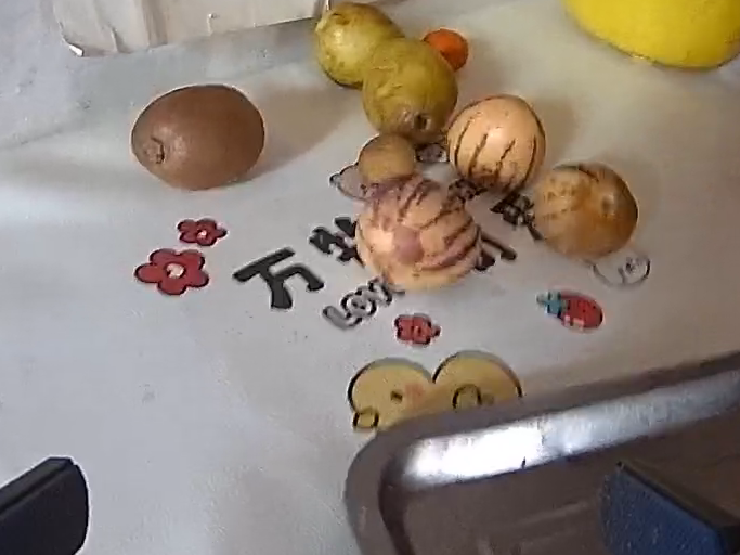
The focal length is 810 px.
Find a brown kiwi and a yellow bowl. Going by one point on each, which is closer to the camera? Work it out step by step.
Brown kiwi: pixel (194, 139), depth ≈ 36.1 cm
Yellow bowl: pixel (682, 16), depth ≈ 55.1 cm
Depths: 36.1 < 55.1
Closer to the camera: brown kiwi
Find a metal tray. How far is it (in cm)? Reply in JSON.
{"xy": [477, 515], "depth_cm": 26.3}
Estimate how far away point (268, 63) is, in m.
0.492
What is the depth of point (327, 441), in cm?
28.0
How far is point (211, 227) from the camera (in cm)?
36.6
